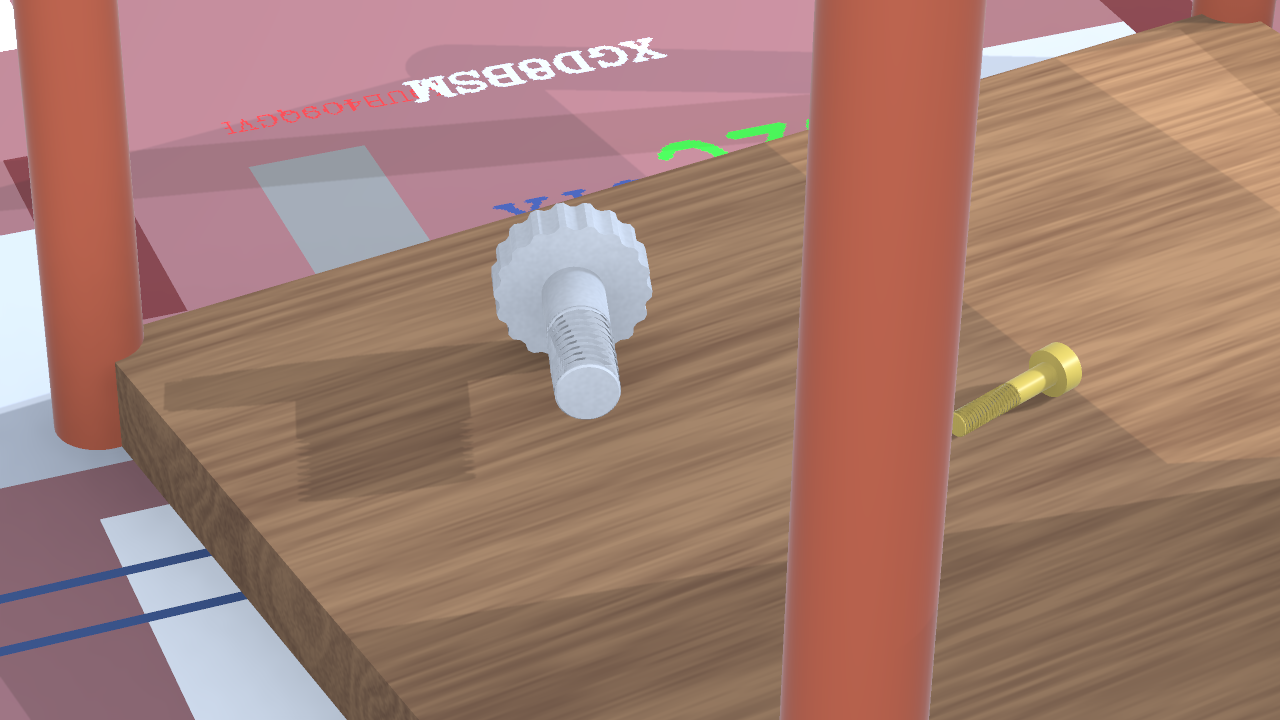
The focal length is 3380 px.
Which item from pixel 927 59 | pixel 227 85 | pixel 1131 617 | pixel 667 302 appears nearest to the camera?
pixel 927 59

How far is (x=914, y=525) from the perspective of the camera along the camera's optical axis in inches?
12.54

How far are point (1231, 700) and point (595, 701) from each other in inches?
3.34

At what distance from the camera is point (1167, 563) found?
477 mm

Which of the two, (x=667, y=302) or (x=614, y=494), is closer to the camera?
(x=614, y=494)

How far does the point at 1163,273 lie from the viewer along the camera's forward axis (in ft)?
1.77

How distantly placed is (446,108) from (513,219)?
0.223ft

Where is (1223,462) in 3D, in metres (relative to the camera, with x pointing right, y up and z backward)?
(0.086, -0.015, -0.498)

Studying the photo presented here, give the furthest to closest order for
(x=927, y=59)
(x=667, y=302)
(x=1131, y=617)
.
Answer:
(x=667, y=302) → (x=1131, y=617) → (x=927, y=59)

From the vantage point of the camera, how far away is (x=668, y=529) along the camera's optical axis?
0.48 metres

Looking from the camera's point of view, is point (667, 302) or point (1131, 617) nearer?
point (1131, 617)

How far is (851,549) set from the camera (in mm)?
319

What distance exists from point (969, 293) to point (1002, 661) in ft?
0.31

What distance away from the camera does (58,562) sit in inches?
19.64

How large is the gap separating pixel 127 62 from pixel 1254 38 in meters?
0.21

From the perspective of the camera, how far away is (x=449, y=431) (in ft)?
1.64

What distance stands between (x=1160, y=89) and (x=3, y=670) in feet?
0.76

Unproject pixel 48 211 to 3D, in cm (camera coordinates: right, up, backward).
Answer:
(-8.8, 2.2, -50.1)

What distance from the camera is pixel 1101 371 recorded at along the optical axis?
51.7 cm

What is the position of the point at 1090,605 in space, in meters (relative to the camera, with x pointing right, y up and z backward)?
(0.062, -0.034, -0.468)

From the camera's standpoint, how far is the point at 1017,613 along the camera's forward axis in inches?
18.37

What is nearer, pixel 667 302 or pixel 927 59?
pixel 927 59

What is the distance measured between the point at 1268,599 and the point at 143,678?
158 millimetres
